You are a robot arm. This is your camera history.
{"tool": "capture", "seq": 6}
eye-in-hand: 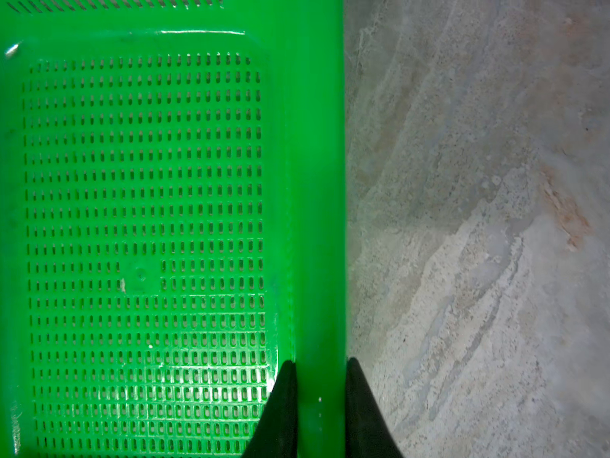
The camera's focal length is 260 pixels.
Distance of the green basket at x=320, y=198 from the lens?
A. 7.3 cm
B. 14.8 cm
A.
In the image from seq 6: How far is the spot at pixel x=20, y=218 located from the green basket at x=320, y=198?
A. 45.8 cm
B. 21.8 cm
B.
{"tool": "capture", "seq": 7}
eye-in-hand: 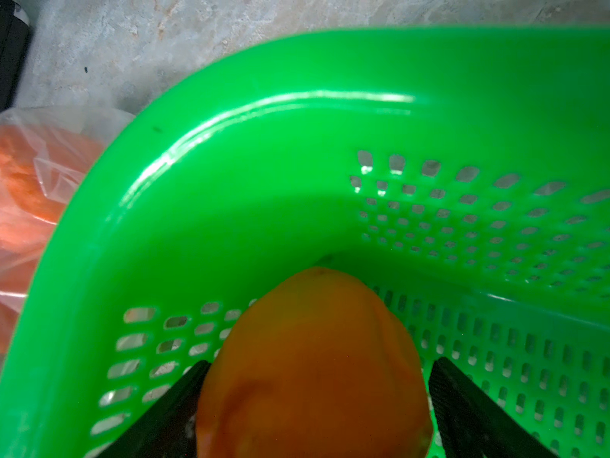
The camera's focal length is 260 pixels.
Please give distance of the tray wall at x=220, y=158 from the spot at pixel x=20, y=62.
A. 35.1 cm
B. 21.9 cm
A.
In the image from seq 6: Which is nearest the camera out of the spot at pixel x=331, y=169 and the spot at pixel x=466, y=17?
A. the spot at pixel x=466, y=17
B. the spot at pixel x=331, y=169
B.
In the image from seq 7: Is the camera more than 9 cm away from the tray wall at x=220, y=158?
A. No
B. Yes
A.
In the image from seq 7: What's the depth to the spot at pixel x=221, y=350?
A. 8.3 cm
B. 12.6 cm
A.
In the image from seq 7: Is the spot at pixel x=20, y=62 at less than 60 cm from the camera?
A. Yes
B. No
A.
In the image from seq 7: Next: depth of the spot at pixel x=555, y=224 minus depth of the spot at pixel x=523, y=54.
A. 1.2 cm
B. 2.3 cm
B.
